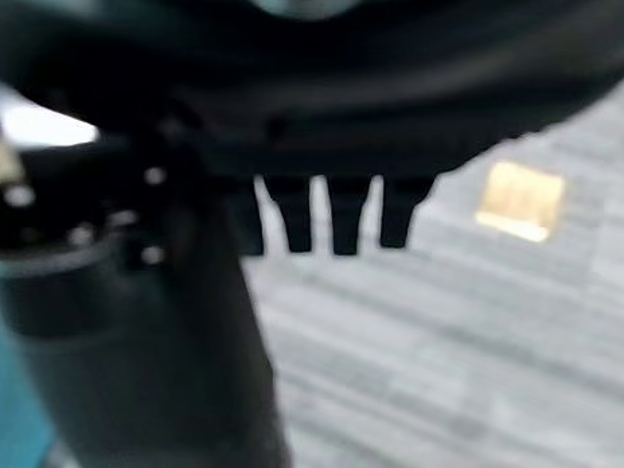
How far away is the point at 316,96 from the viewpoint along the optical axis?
0.183 ft

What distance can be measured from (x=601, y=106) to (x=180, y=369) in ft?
2.904

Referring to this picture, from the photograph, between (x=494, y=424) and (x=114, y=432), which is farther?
(x=494, y=424)

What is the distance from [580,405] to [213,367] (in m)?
0.657

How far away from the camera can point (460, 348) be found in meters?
0.601

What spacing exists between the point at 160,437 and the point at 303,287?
0.616 m

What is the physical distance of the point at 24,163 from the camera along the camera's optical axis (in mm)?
64

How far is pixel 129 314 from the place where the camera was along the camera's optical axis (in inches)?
2.49

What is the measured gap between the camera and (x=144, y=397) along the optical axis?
0.223 feet

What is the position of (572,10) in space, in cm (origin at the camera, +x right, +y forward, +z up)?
(3.0, 4.7, 2.6)

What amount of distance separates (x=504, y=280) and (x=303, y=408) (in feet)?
1.239

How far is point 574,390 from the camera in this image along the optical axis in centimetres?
55.0

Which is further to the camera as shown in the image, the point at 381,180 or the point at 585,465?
the point at 585,465

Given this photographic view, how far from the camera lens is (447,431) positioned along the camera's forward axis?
561mm

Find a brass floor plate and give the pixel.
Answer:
[521, 199]

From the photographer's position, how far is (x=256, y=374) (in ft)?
0.264

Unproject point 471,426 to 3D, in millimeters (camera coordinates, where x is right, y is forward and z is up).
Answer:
(231, 556, -280)
